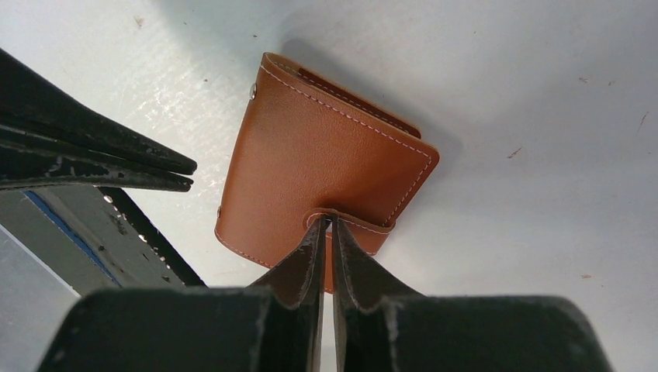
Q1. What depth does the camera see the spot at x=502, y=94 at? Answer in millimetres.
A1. around 125 millimetres

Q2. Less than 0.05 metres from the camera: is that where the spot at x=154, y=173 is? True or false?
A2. false

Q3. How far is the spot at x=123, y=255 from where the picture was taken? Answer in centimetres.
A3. around 24.1 centimetres

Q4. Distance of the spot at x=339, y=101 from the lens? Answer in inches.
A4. around 5.0 inches

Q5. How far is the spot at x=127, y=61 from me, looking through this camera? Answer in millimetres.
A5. around 157 millimetres

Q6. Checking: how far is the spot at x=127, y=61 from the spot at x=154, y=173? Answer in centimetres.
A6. around 9.2 centimetres

